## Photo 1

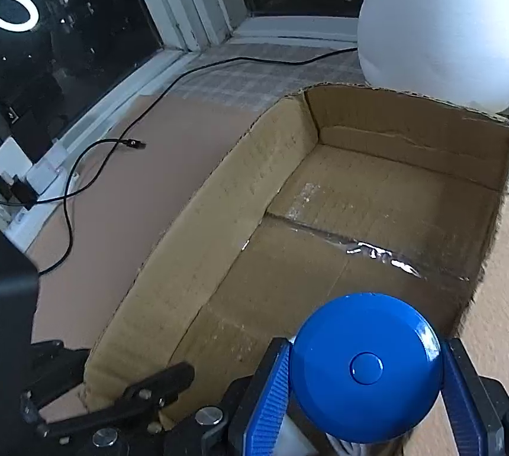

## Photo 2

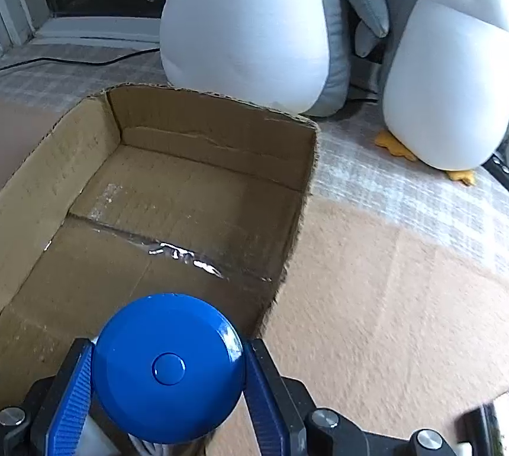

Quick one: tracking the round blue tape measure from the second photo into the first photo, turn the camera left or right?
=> right
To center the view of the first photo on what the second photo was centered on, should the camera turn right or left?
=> right
